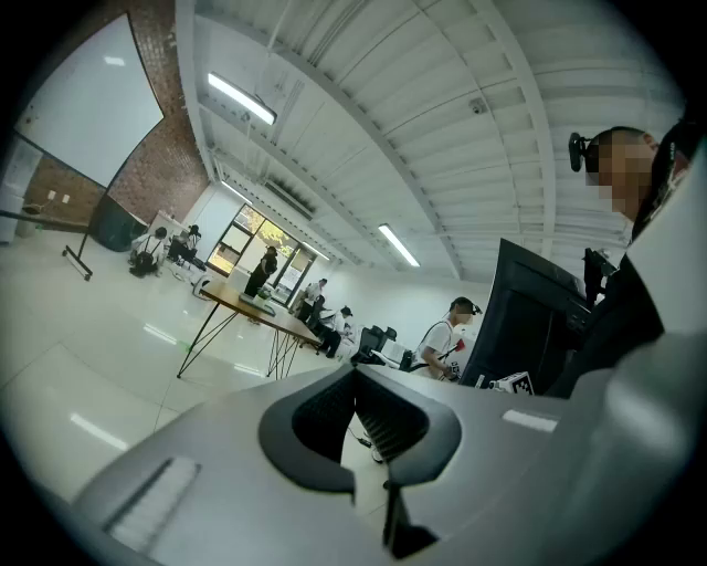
The real-world distance between the spot at (450,244) and the spot at (389,182) is approximately 5 ft.
The z-distance from the camera to the spot at (264,169) is 10 ft.
Relative to the camera, the spot at (450,244) sits at a depth of 9 ft.
The depth of the spot at (464,149) is 4 ft.
The spot at (401,150) is at a depth of 5 ft.
From the look of it, the spot at (355,175) is 8 ft from the camera.
The z-distance from the camera to the spot at (271,139) is 7 ft.
